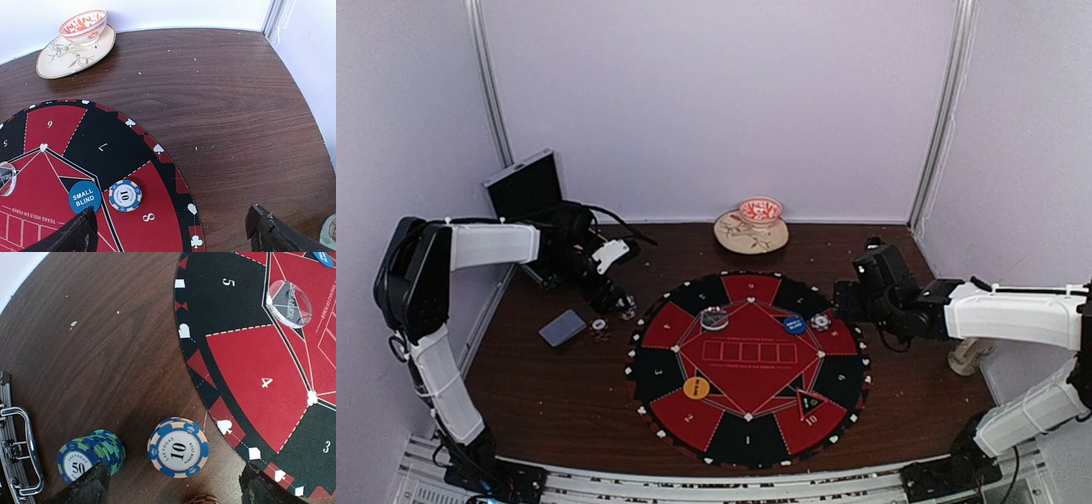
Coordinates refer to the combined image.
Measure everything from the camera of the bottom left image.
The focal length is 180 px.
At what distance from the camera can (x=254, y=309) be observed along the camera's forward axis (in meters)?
0.162

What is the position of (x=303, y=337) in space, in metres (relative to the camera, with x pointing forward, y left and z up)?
(0.156, -0.145, 0.051)

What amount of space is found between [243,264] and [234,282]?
0.037 meters

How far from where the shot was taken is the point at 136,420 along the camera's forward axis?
15.6 centimetres

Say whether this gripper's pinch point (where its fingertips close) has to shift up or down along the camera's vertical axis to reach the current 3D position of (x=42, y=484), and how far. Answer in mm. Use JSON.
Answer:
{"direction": "down", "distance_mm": 63}

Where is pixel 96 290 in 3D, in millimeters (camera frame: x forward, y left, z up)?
(176, 90, 108)

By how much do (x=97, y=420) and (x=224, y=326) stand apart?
0.152m

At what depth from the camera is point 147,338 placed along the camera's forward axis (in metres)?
0.165

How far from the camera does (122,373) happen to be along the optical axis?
16.2 cm

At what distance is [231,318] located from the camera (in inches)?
6.36

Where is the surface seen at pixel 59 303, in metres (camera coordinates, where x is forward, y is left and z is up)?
(0.177, 0.144, 0.101)

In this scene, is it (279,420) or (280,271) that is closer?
(279,420)

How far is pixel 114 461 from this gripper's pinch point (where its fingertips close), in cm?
5.6

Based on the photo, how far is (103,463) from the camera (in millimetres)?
98

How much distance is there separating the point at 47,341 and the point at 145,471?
183 mm

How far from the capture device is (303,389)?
15.0 cm

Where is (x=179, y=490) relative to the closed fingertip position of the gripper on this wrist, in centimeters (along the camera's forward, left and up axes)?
(5.3, -0.5, -4.8)

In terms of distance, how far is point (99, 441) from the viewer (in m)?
0.124

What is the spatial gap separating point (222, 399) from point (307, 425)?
10.2cm

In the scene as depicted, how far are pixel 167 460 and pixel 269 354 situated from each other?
135 millimetres

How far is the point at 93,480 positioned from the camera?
7.7 centimetres

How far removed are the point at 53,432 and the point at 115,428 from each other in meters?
0.077

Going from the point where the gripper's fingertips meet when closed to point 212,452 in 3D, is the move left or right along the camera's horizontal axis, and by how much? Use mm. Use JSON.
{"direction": "right", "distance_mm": 35}

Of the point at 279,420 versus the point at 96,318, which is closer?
the point at 279,420
